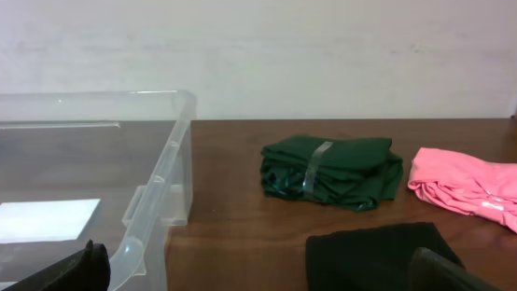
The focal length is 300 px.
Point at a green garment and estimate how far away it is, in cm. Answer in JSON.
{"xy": [356, 181], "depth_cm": 36.6}
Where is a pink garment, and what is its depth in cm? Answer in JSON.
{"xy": [502, 192], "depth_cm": 34.5}
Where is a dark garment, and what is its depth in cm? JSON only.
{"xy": [357, 259], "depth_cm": 25.3}
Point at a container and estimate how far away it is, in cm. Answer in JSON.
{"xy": [61, 148], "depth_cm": 37.1}
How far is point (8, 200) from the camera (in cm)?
38.3
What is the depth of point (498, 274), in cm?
29.1
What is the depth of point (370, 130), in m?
0.570
